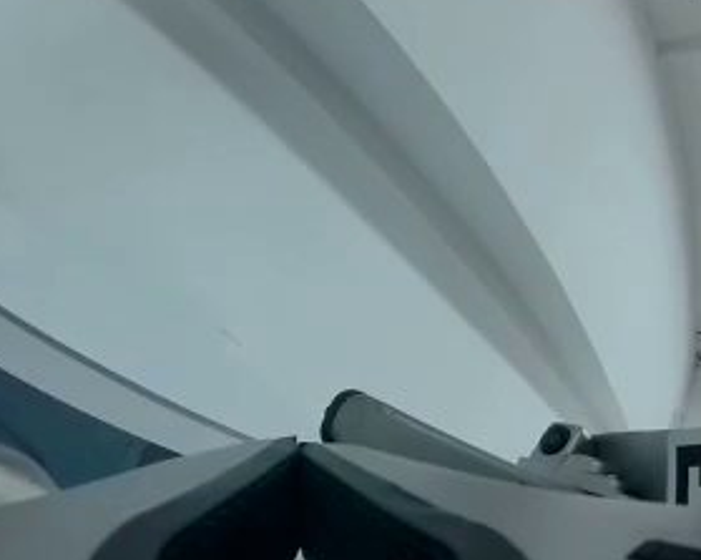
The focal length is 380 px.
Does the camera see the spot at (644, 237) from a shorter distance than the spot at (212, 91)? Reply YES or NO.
NO
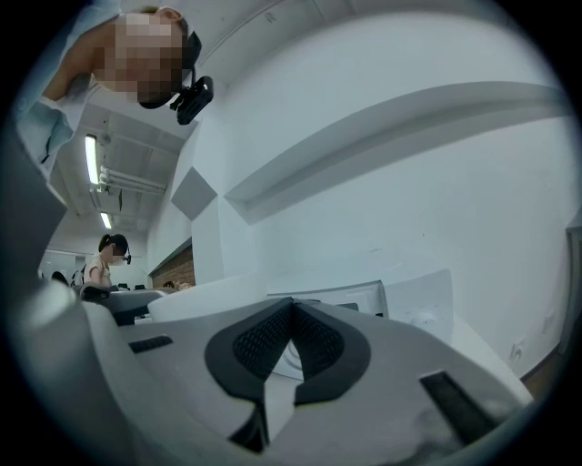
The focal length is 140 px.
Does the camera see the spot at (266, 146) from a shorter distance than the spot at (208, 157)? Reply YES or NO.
YES
